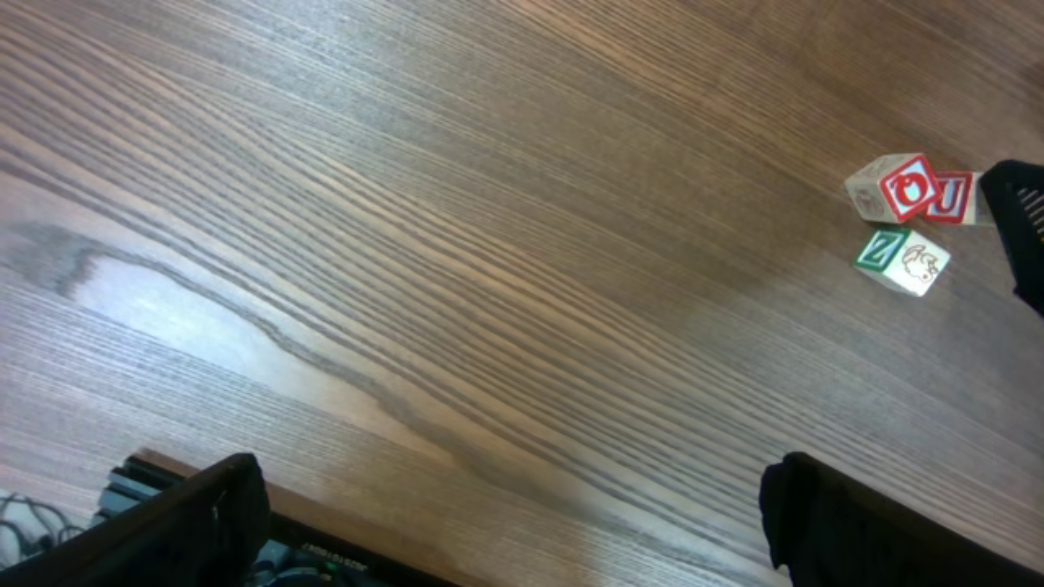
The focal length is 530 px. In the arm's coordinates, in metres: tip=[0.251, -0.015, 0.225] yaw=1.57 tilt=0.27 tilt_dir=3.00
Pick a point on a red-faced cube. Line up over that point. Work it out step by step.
Red-faced cube: at (893, 188)
Spot straight below the gripper: (507, 277)
Gap right in the image ≈ 0.220 m
Gap up in the image ≈ 0.057 m
Image right, in the arm's axes = (cos(yaw), sin(yaw)) = (cos(1.57), sin(1.57)) = (0.001, 1.000)
Image up, in the arm's axes = (-sin(yaw), cos(yaw)) = (-1.000, 0.001)
Move = gap right × image right + gap up × image up = 0.220 × (0.001, 1.000) + 0.057 × (-1.000, 0.001) = (-0.057, 0.220) m
New position = tip + move = (0.251, -0.015) + (-0.057, 0.220) = (0.194, 0.205) m
Length of the move = √((-0.057)² + 0.220²) = 0.227 m
Lined up to begin with (within 0.02 m)? 0.227 ≥ 0.02, so no
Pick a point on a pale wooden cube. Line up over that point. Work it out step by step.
Pale wooden cube: at (904, 260)
Spot straight below the gripper: (507, 277)
Gap right in the image ≈ 0.232 m
Gap up in the image ≈ 0.016 m
Image right, in the arm's axes = (cos(yaw), sin(yaw)) = (cos(1.57), sin(1.57)) = (0.001, 1.000)
Image up, in the arm's axes = (-sin(yaw), cos(yaw)) = (-1.000, 0.001)
Move = gap right × image right + gap up × image up = 0.232 × (0.001, 1.000) + 0.016 × (-1.000, 0.001) = (-0.016, 0.232) m
New position = tip + move = (0.251, -0.015) + (-0.016, 0.232) = (0.235, 0.217) m
Length of the move = √((-0.016)² + 0.232²) = 0.233 m
Lined up to begin with (within 0.02 m)? 0.233 ≥ 0.02, so no
